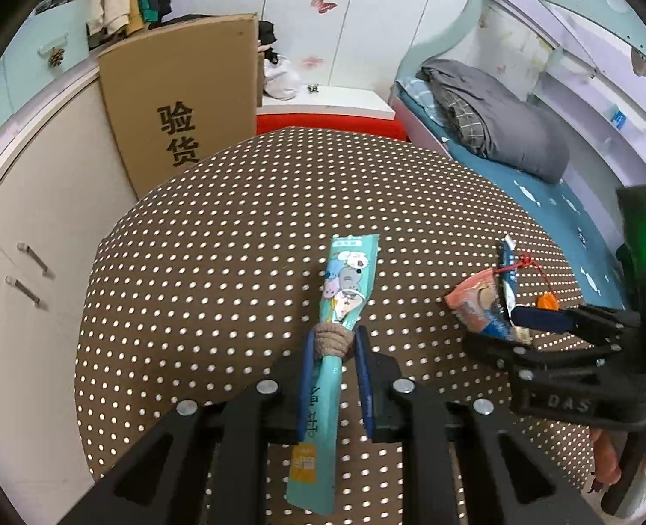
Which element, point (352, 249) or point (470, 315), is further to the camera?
point (470, 315)

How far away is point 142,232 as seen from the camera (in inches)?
7.49

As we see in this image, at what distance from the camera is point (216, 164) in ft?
0.814

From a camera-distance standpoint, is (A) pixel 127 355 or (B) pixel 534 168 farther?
(B) pixel 534 168

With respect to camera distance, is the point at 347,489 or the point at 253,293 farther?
the point at 253,293

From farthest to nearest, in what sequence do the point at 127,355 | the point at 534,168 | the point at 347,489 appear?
the point at 534,168
the point at 127,355
the point at 347,489

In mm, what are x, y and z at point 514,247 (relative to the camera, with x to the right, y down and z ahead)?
(226, -19, 251)

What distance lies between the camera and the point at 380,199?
9.94 inches

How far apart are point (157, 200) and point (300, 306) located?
17.4 centimetres

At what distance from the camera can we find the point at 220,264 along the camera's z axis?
0.188 m

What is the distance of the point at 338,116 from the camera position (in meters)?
1.064

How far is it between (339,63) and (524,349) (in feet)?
4.882

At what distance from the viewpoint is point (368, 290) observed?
13.2 cm

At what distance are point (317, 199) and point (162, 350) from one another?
0.180m

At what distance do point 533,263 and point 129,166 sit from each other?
101.0 centimetres

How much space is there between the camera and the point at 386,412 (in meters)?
0.068

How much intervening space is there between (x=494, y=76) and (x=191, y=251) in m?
1.989

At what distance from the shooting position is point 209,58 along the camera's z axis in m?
0.459

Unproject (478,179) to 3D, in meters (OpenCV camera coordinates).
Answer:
(0.219, -0.120, 0.316)

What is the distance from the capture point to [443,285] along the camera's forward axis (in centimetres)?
20.6

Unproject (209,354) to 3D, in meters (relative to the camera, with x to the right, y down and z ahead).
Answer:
(-0.073, 0.059, 0.151)

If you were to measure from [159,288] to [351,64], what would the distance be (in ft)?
4.794

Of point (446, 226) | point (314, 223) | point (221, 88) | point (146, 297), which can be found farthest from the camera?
point (221, 88)
